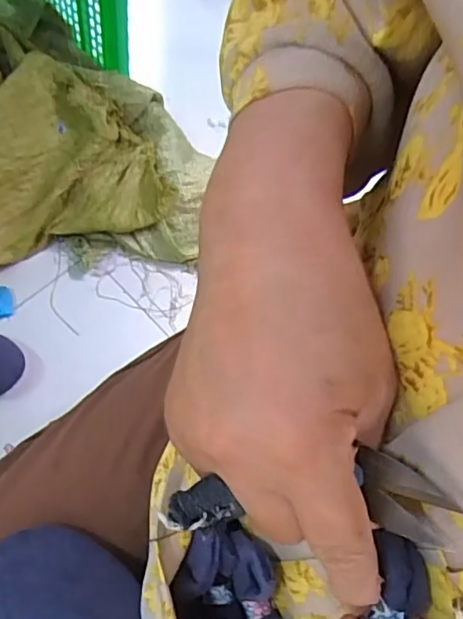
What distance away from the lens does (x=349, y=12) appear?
261 mm

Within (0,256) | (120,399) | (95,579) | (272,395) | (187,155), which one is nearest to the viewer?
(272,395)

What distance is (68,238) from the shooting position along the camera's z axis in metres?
0.936

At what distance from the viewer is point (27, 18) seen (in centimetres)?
100.7

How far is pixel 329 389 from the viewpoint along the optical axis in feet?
0.581

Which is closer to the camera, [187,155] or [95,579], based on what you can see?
[95,579]

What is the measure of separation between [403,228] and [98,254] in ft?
2.560

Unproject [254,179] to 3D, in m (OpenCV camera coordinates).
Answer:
(0.007, -0.044, 0.215)

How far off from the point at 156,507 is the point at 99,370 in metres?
0.578

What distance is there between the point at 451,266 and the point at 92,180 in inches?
32.46

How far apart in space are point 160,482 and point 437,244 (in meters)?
0.195

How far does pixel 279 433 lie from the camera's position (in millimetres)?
173

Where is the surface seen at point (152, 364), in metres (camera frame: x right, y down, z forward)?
(-0.053, 0.038, 0.376)

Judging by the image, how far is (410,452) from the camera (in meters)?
0.195

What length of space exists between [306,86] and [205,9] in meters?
1.076

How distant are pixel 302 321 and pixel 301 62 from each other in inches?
4.76

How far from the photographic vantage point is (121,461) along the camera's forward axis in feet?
1.039

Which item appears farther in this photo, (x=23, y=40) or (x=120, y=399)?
(x=23, y=40)

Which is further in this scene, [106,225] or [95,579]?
[106,225]

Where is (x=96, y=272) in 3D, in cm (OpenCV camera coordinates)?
(-22.1, -5.5, 93.0)

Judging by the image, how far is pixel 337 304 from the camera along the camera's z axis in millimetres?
185

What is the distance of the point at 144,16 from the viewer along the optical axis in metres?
1.185

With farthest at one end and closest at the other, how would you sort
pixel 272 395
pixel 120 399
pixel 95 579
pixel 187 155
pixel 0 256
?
1. pixel 187 155
2. pixel 0 256
3. pixel 120 399
4. pixel 95 579
5. pixel 272 395
